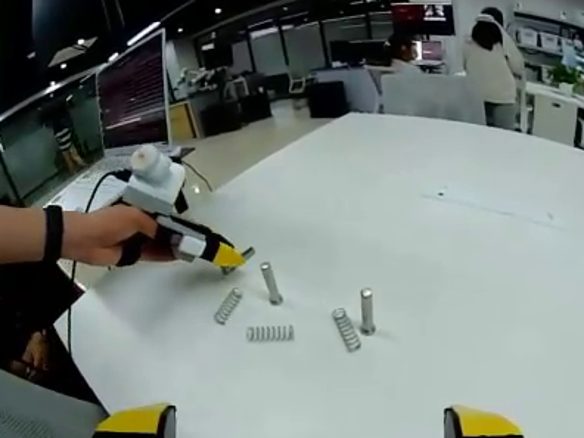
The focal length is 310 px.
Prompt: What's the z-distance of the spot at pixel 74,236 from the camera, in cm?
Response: I'd estimate 28.7 centimetres.

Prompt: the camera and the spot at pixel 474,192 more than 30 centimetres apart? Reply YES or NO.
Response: YES

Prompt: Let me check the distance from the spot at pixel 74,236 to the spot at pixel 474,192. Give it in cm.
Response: roughly 63.3 centimetres

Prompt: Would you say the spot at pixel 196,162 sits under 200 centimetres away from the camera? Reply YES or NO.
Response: NO

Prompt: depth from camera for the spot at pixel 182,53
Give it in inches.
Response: 199.9 inches from the camera.

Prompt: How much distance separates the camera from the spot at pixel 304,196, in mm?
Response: 609 millimetres from the camera.

